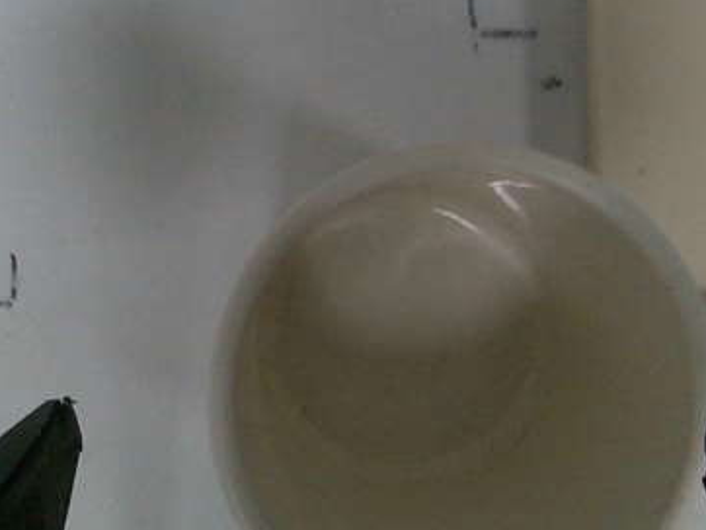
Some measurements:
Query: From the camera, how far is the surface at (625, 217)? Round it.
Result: The camera is 14 centimeters from the surface at (625, 217).
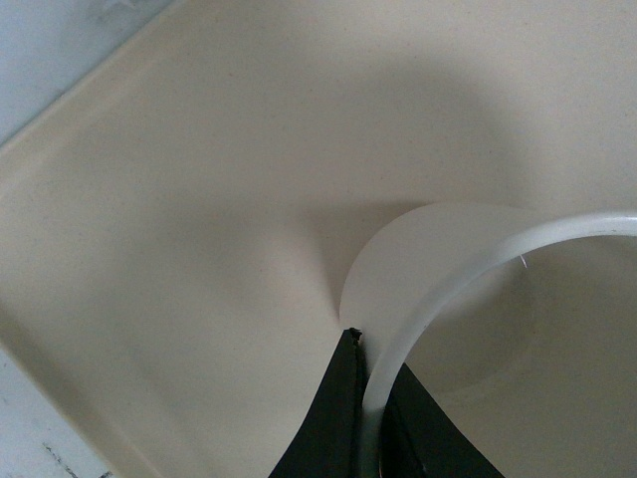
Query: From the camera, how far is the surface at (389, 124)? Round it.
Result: The camera is 15 centimeters from the surface at (389, 124).
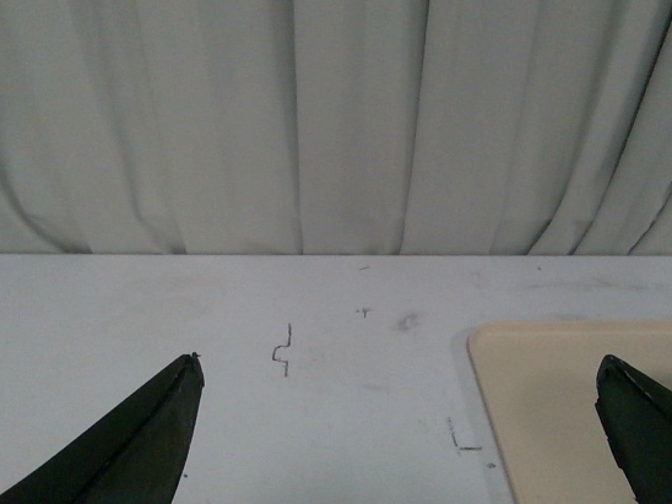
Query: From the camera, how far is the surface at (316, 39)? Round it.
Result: The camera is 43 centimeters from the surface at (316, 39).
